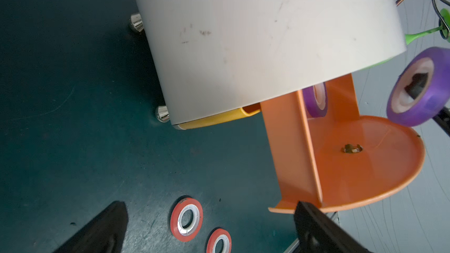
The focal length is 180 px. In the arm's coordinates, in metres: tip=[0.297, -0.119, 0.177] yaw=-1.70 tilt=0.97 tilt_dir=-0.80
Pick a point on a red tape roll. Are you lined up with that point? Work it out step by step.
Red tape roll: pixel (185, 234)
Spot straight below the gripper: (121, 182)
Gap right in the picture ≈ 0.094 m
Gap up in the picture ≈ -0.073 m
Picture right, in the arm's axes = (cos(yaw), sin(yaw)) = (cos(-1.70), sin(-1.70)) = (-0.129, -0.992)
Picture up, in the arm's axes = (-sin(yaw), cos(yaw)) = (0.992, -0.129)
Move = gap right × picture right + gap up × picture up = 0.094 × (-0.129, -0.992) + (-0.073) × (0.992, -0.129) = (-0.085, -0.084) m
Goal = tip + move = (0.297, -0.119) + (-0.085, -0.084) = (0.212, -0.203) m
Length of the move = √((-0.085)² + (-0.084)²) = 0.120 m
Lined up (within 0.02 m)? 0.120 ≥ 0.02, so no
